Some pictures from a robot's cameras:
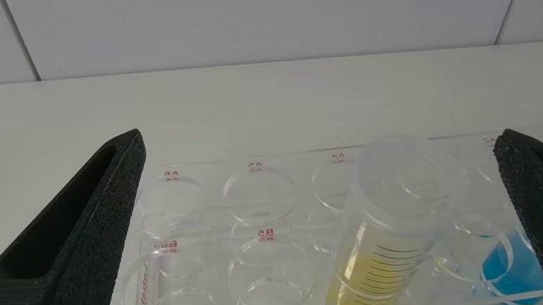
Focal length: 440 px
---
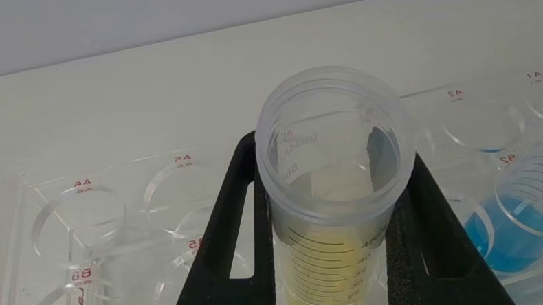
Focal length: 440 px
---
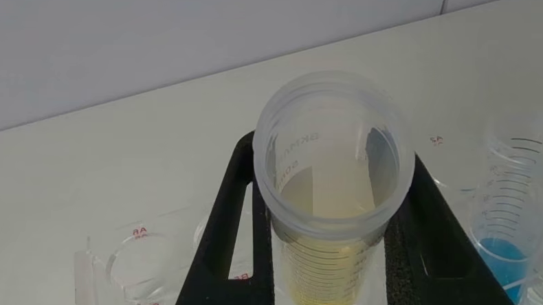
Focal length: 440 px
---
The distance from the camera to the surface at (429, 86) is 13.1 inches.
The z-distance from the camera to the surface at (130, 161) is 12.3 inches.
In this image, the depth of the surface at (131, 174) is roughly 12.1 inches.
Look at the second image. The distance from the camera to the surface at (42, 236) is 9.4 inches.
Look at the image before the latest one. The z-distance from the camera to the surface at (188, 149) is 10.7 inches.
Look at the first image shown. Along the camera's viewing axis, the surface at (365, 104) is 13.4 inches out.
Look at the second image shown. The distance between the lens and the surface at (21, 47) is 12.4 inches.
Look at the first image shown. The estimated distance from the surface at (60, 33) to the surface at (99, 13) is 1.4 inches.
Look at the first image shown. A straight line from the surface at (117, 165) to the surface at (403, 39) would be 13.4 inches long.
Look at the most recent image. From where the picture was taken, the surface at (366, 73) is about 13.6 inches away.
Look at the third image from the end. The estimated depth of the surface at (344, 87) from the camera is 14.1 inches.
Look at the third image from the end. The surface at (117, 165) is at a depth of 3.9 inches.
